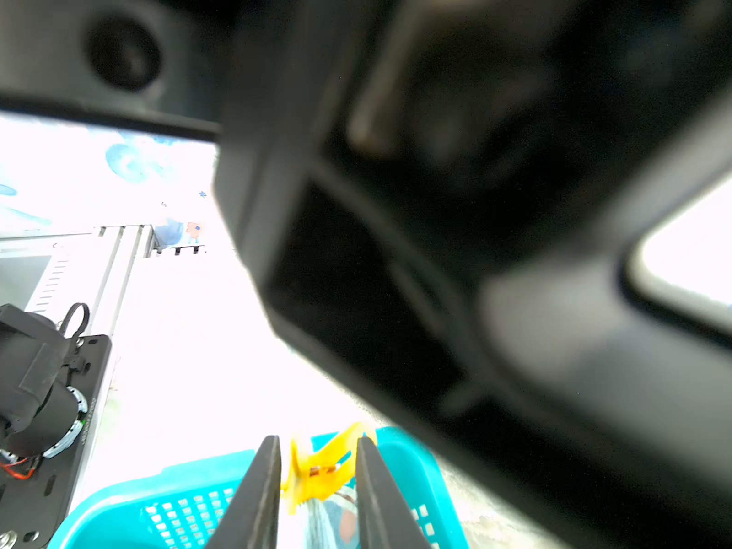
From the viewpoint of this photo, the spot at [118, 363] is 13 inches away.
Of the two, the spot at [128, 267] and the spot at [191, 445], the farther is the spot at [128, 267].
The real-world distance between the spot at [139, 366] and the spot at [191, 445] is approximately 5 inches.
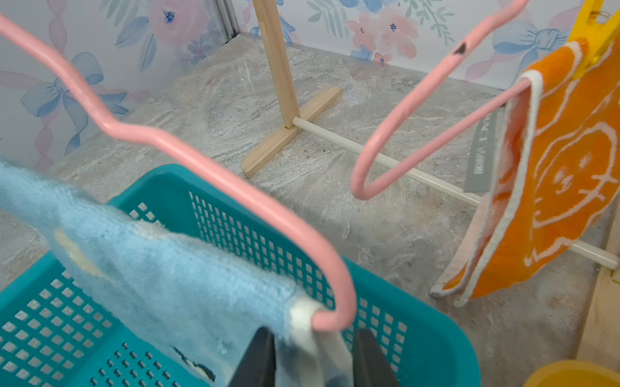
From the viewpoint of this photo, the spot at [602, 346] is 11 inches away.
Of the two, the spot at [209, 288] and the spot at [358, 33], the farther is the spot at [358, 33].
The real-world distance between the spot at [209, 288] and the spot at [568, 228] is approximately 14 inches.
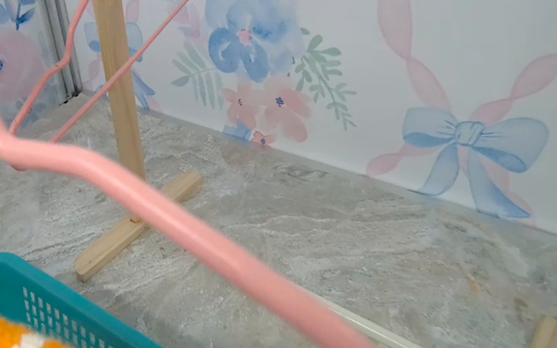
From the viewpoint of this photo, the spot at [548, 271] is 22 inches away.
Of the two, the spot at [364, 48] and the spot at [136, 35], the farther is the spot at [136, 35].
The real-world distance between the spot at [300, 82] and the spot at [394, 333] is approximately 14 inches.
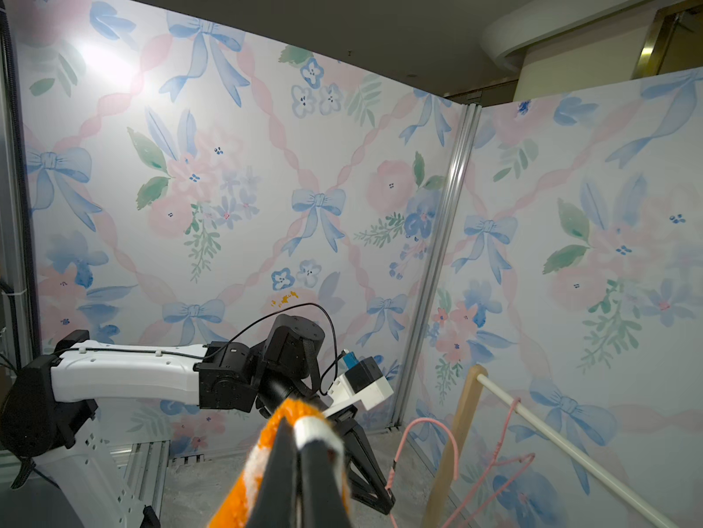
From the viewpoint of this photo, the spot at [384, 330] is 38 inches away.
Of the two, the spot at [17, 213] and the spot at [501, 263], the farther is the spot at [501, 263].
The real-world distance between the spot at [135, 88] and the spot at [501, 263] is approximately 35 inches.
